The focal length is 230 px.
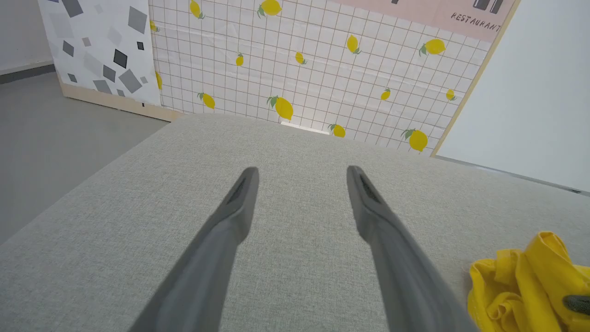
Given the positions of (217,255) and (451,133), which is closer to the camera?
(217,255)

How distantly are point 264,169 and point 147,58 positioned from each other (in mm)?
956

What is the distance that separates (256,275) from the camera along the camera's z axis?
0.199 metres

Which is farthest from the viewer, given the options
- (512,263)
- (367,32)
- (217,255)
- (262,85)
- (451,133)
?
(451,133)

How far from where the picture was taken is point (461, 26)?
0.732m

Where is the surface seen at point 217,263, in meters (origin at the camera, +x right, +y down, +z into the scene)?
(-0.023, 0.031, 0.065)

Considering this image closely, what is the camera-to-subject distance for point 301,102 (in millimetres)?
940

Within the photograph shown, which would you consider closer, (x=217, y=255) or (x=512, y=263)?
(x=217, y=255)

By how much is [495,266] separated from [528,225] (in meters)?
0.185

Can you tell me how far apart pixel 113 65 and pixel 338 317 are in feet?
4.226

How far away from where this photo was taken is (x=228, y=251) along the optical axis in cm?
7.0

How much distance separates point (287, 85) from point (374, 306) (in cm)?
84.2

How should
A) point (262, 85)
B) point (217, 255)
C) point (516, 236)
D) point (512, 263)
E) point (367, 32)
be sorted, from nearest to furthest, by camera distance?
point (217, 255), point (512, 263), point (516, 236), point (367, 32), point (262, 85)

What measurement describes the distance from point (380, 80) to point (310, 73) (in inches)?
10.66

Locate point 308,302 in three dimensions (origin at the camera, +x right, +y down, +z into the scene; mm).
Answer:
(11, 122, 186)

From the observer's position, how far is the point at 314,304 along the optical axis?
186 mm

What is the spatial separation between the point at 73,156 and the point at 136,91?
38.4cm

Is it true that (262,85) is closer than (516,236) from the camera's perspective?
No

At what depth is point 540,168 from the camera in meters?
1.130

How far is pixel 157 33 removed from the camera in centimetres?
87.6

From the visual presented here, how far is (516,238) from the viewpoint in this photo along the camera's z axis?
0.283m

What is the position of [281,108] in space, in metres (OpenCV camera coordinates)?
(-0.060, -0.215, 0.966)

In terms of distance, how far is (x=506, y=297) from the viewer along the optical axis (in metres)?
0.178
